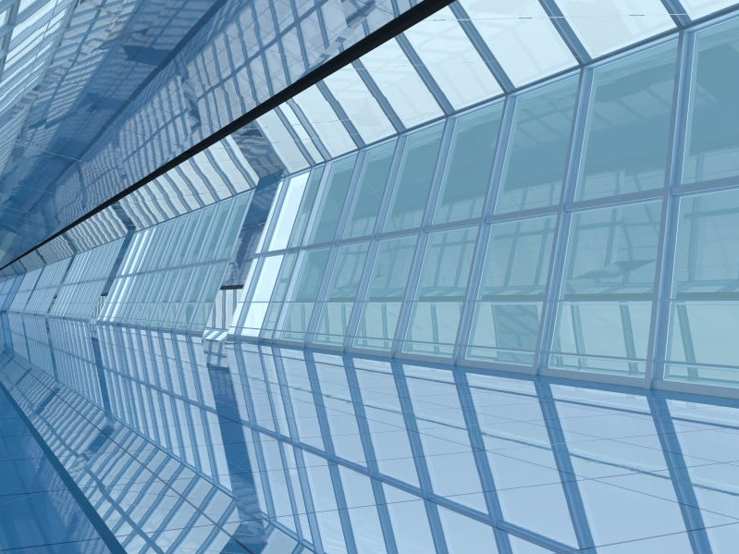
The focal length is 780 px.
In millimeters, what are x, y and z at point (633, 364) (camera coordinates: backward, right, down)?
(-46626, 14567, 4572)

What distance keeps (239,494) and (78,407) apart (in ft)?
12.7

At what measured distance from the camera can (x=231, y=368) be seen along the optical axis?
40.0 ft

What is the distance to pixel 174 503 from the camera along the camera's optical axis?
4.08m

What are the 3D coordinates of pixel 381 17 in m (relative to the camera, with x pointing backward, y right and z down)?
(-7.44, 0.11, -2.50)

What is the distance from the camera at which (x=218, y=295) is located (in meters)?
22.0

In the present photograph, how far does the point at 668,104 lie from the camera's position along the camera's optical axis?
49484 mm

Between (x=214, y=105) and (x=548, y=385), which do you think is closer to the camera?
(x=548, y=385)

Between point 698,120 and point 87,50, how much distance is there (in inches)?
1878

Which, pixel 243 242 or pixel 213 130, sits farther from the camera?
pixel 243 242

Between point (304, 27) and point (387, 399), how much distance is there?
382 cm

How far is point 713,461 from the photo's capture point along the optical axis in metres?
5.12

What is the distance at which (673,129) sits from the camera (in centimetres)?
993

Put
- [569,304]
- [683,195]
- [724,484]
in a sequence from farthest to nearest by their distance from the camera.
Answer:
[569,304] > [683,195] > [724,484]

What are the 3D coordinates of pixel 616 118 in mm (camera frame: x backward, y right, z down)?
(-48176, 15428, -9494)

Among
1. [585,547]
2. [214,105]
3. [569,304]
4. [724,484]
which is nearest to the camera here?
[585,547]

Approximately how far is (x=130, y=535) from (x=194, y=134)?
10530mm

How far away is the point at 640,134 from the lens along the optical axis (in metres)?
48.6

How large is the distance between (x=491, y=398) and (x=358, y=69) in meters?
3.96

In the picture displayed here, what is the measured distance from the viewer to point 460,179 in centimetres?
4274

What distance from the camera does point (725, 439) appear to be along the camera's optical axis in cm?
594

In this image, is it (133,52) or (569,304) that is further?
(569,304)

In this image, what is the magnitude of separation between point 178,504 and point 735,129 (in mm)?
53705
